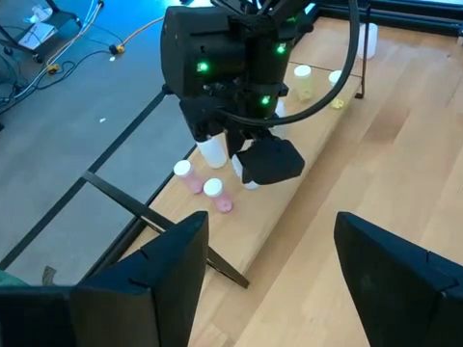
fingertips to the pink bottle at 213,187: 32.3 cm.
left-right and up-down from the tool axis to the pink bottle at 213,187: 5.2 cm left, then 10.5 cm down.
